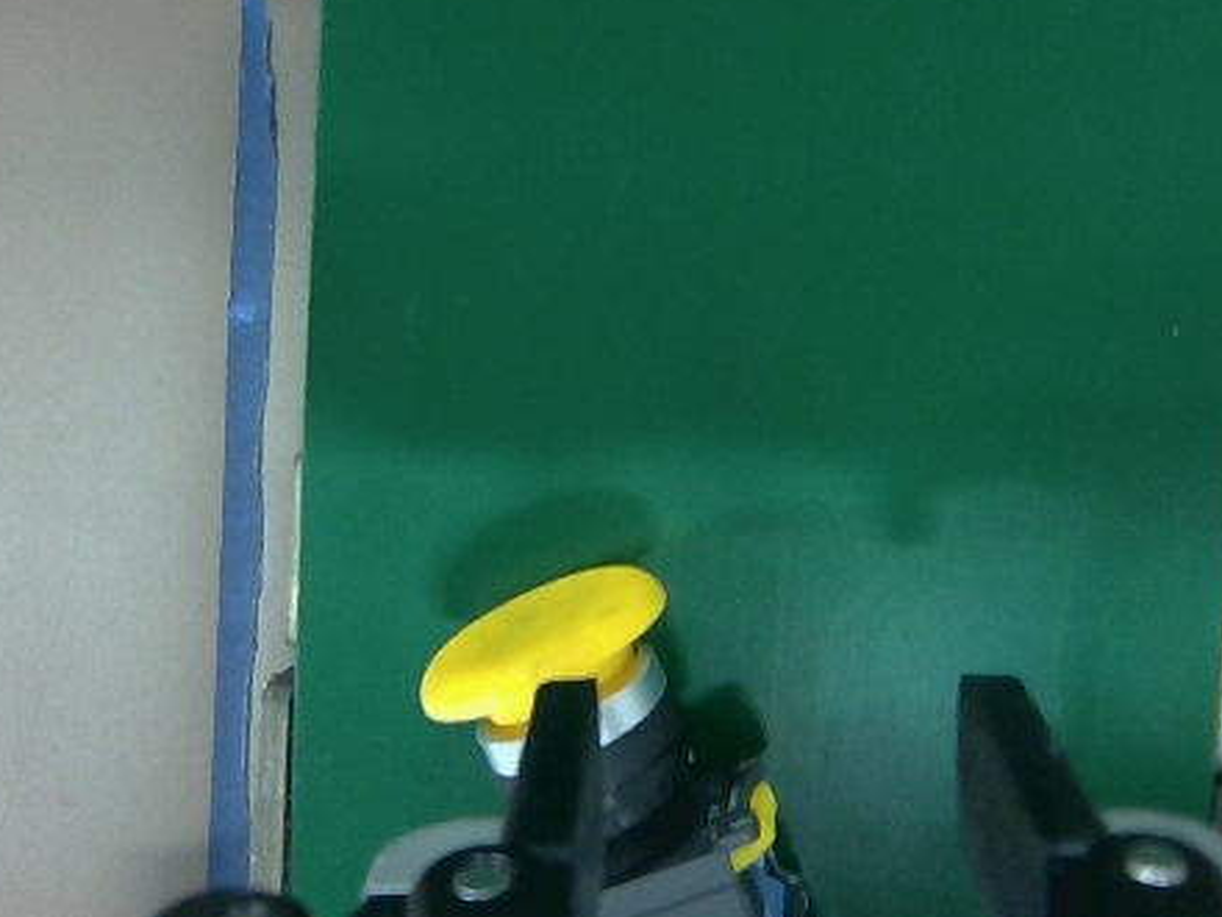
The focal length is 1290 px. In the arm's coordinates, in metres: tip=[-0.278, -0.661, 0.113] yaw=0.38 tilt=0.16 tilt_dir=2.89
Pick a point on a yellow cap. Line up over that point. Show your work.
Yellow cap: pixel (573, 626)
Where the gripper would land: (793, 648)
Error right in the image ~ -0.033 m
Error up in the image ~ 0.006 m
Image right, in the arm's axes = (cos(yaw), sin(yaw)) = (cos(0.38), sin(0.38)) = (0.929, 0.371)
Image up, in the arm's axes = (-sin(yaw), cos(yaw)) = (-0.371, 0.929)
Move = error right * image right + error up * image up = -0.033 * (0.929, 0.371) + 0.006 * (-0.371, 0.929) = (-0.033, -0.007) m
Target = tip + move = (-0.278, -0.661) + (-0.033, -0.007) = (-0.311, -0.668) m
Distance to move = sqrt((-0.033)**2 + (-0.007)**2) = 0.034 m
Already lined up (within 0.02 m)? 0.034 >= 0.02, so no
